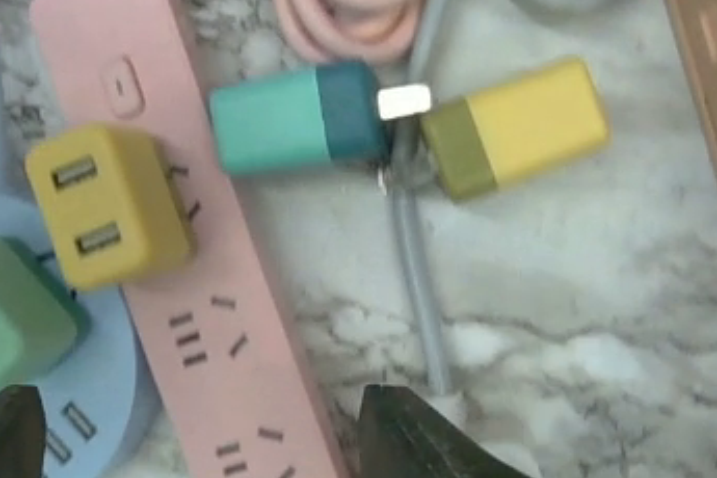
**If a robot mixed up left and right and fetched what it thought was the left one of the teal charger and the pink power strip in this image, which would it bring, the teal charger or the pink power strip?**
The teal charger.

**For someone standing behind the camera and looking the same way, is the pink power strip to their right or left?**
Left.

